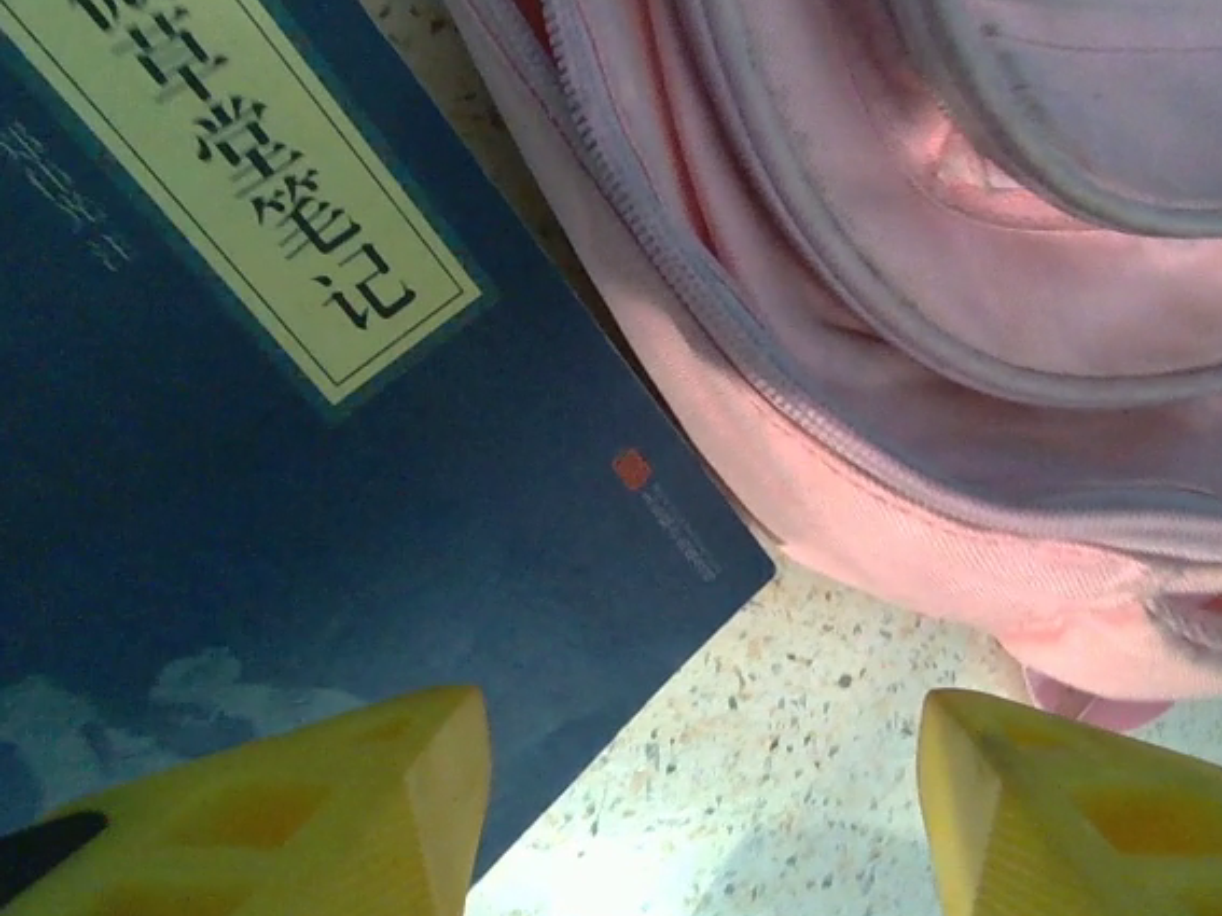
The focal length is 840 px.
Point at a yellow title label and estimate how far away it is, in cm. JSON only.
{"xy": [126, 5], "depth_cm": 11.8}
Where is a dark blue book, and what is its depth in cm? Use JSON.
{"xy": [332, 460], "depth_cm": 13.4}
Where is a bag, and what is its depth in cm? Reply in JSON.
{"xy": [970, 212], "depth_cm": 14.6}
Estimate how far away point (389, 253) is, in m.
0.136
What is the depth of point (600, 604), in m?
0.154
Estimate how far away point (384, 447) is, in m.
0.137
